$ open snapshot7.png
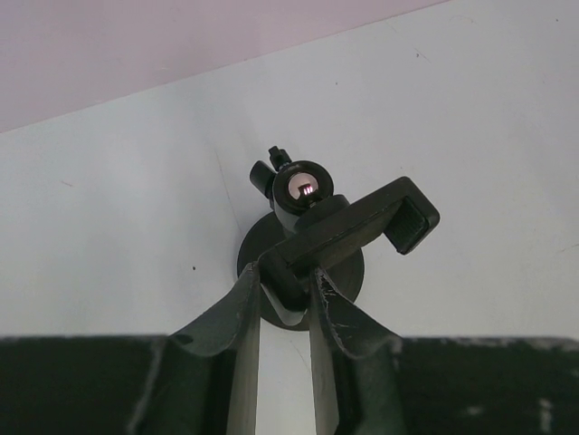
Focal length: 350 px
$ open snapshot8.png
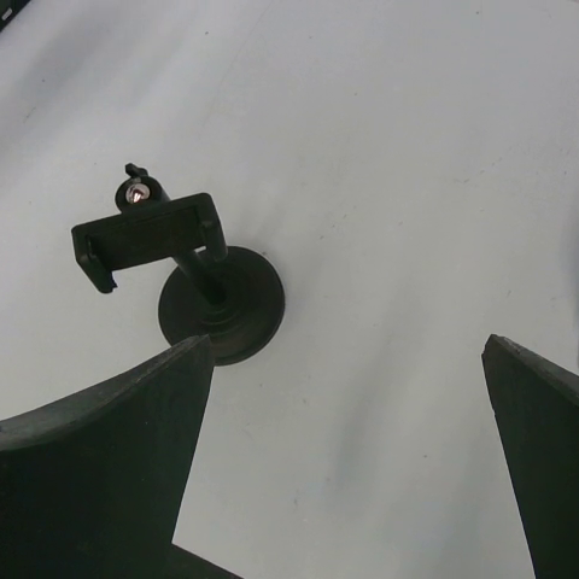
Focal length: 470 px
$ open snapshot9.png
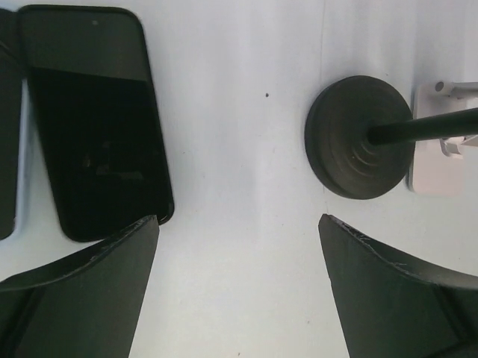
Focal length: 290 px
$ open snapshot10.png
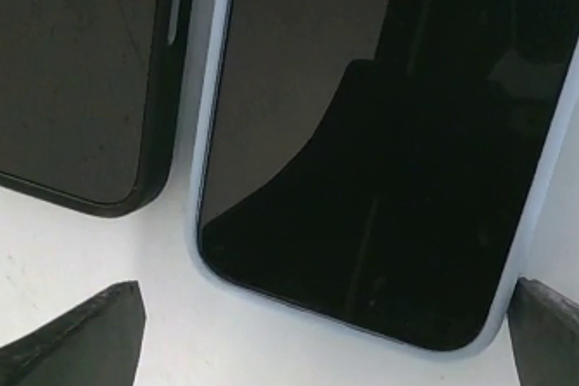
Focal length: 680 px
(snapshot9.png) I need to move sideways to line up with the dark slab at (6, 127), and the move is 14.3 centimeters to the left.
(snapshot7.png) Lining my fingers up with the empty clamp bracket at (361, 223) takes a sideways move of 2.8 centimeters to the right.
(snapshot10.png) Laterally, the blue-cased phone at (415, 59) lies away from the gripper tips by 1.8 centimeters to the right.
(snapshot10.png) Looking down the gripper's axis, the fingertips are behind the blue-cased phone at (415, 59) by 2.6 centimeters.
